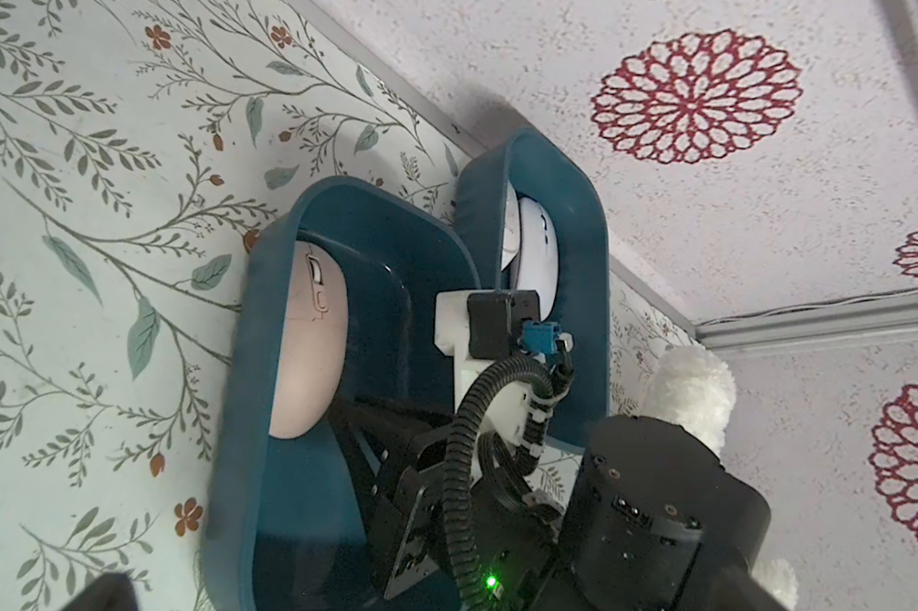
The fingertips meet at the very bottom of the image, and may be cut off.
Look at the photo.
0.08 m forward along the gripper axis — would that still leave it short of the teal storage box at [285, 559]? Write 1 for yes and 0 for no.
1
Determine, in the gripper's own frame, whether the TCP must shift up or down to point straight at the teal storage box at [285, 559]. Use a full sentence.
In the gripper frame, the vertical direction toward the teal storage box at [285, 559] is down.
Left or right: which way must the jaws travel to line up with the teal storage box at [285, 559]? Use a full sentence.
In this image, the teal storage box at [285, 559] sits on the gripper's left.
